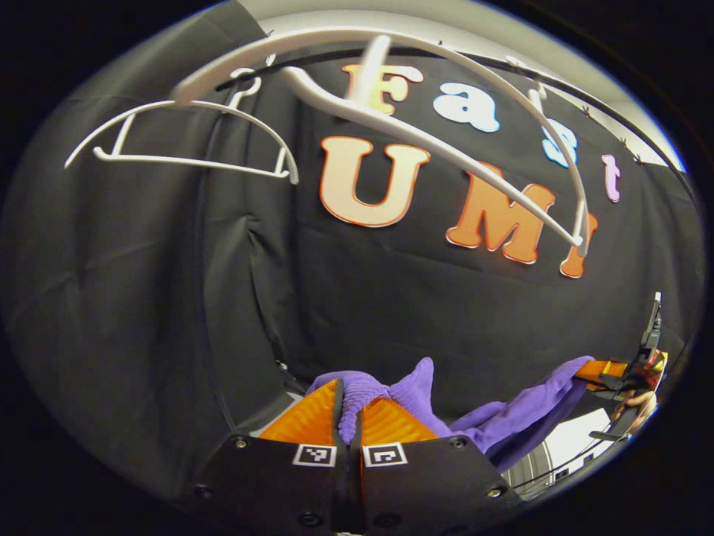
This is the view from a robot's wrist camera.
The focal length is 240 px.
how far away is the spot at pixel 359,170 from the camera in this shot
Give it in mm. Format: JSON
Answer:
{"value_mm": 728}
how far away is the spot at pixel 316,115 from the camera in this shot
Give it in mm. Format: JSON
Answer:
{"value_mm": 697}
how far away is the spot at pixel 372,217 from the camera in this shot
Give it in mm. Format: JSON
Answer:
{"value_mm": 763}
how far away is the spot at pixel 383,393 from the camera in this shot
Give it in mm. Format: JSON
Answer:
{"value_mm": 114}
how far away is the spot at pixel 491,198 from the camera in this shot
Give it in mm. Format: JSON
Answer:
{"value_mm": 632}
how far away is the spot at pixel 538,317 from the camera in this shot
Give it in mm. Format: JSON
Answer:
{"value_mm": 704}
From the camera, how far is the spot at pixel 473,225 (mm)? Format: JSON
Answer:
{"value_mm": 679}
